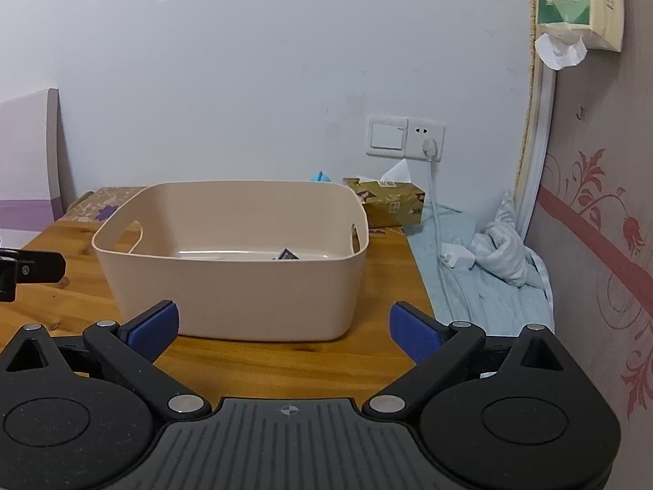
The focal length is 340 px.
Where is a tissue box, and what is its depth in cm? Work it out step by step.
Location: (389, 204)
Edge pixels: (380, 227), (384, 180)
Apparent size = √((384 - 380)² + (227 - 180)²) = 47 px
Actual size ≈ 8.6 cm
Depth = focal length · actual size / apparent size = 340 · 8.6 / 47 = 62.2 cm
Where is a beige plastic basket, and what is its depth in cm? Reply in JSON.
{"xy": [209, 243], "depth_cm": 51.5}
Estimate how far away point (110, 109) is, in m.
0.72
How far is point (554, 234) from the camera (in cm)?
57.4
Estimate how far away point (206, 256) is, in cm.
51.3
